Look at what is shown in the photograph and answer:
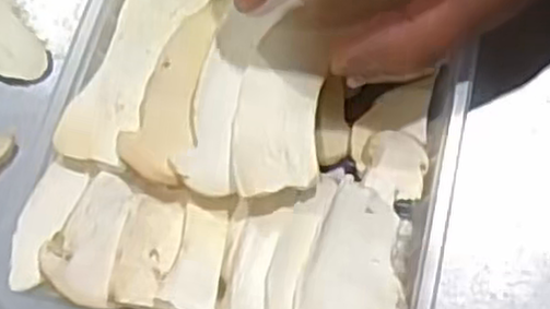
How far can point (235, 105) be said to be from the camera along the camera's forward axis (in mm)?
245

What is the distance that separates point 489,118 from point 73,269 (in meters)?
0.148

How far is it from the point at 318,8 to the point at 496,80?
72mm

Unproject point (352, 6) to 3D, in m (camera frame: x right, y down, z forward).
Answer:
(0.027, -0.052, 0.263)

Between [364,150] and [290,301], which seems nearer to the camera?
[290,301]

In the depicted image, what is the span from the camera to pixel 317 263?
231 mm

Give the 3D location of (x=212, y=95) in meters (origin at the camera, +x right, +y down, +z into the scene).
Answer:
(-0.019, -0.019, 0.247)

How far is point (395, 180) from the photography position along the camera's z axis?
0.828ft

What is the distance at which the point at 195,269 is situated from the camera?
238 millimetres

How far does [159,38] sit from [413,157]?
95mm

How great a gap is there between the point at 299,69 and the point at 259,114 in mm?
21

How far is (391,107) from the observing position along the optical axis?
0.868 ft

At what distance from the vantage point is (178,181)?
0.792 ft

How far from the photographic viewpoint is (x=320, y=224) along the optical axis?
239 mm

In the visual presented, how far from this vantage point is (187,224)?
9.59 inches

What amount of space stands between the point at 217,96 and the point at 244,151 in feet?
0.072

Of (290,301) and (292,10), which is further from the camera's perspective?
(292,10)

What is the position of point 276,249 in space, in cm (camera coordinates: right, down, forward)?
(0.1, 2.9, 23.6)

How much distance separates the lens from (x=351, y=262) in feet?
0.765

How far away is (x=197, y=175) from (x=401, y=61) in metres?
0.072
